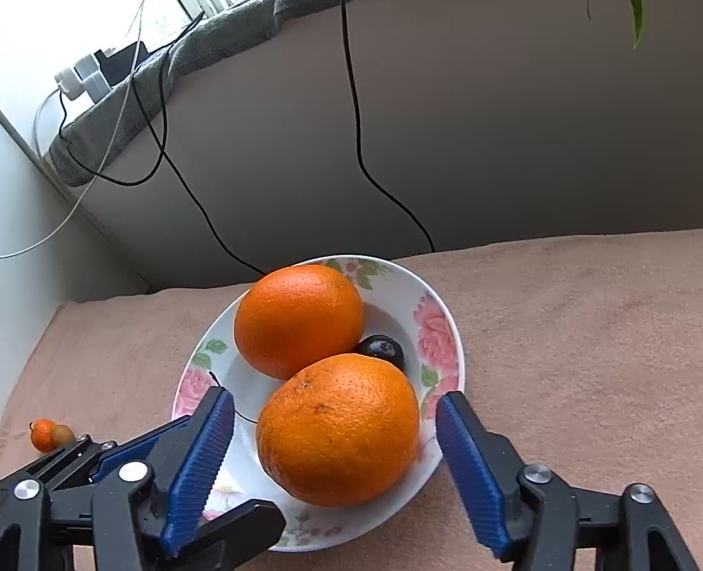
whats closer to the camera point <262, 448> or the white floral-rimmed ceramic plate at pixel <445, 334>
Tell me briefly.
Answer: It looks like point <262, 448> is nearer.
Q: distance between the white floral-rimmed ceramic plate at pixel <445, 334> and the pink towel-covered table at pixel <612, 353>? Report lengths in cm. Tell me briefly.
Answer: That's roughly 9.5 cm.
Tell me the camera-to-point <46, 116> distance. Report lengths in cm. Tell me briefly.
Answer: 42.4 cm from the camera.
